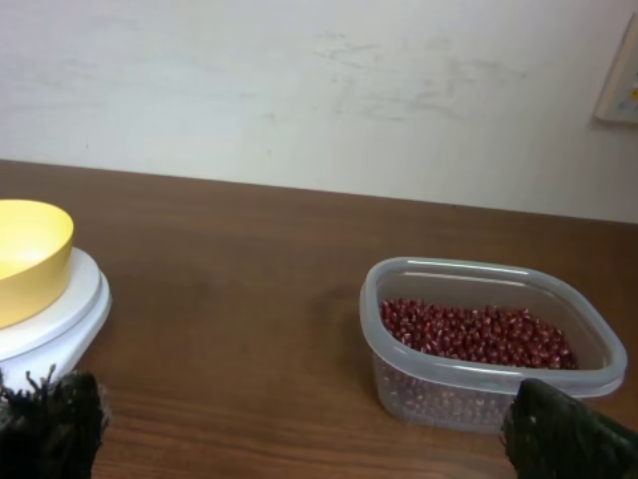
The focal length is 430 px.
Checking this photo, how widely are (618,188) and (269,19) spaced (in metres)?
0.52

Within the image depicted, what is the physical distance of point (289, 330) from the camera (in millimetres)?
363

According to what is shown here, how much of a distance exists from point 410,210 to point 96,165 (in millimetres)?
460

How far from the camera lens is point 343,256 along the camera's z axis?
1.560 ft

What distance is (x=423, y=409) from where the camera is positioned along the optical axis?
27.9 cm

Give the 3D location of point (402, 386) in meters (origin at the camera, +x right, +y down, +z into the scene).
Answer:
(0.053, 0.093, 0.274)

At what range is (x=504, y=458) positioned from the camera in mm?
276

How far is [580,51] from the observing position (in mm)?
521

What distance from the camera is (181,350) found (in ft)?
1.09

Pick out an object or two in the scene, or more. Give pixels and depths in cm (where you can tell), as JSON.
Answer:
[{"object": "clear rounded container", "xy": [487, 394]}, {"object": "white scale", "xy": [48, 326], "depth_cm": 28.9}]

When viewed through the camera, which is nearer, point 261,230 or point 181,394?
point 181,394

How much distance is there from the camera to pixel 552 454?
3.19 inches

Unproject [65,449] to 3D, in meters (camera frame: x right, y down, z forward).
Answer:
(-0.049, 0.040, 0.082)

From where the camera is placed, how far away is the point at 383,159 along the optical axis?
0.60 m

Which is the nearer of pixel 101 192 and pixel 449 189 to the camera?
pixel 101 192

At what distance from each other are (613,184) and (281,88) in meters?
0.47

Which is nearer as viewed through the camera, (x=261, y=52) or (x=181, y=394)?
(x=181, y=394)

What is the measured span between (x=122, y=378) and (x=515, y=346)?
27.7 centimetres
